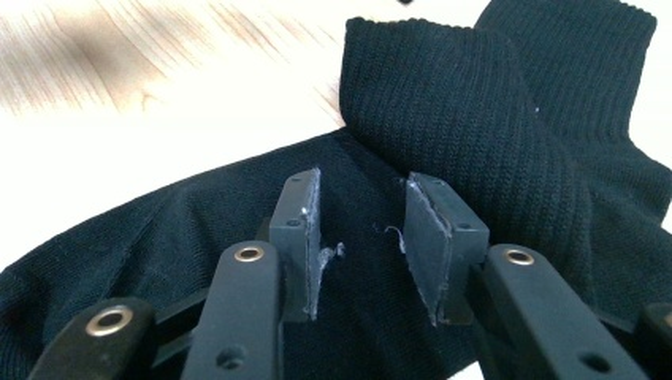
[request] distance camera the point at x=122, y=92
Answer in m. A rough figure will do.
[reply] around 0.14m
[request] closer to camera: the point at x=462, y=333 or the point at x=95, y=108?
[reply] the point at x=462, y=333
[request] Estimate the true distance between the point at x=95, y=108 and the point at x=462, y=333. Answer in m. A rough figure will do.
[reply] around 0.16m
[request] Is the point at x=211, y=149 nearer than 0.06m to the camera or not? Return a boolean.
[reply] false
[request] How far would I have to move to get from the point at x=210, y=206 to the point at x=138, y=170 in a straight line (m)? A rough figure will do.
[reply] around 0.05m
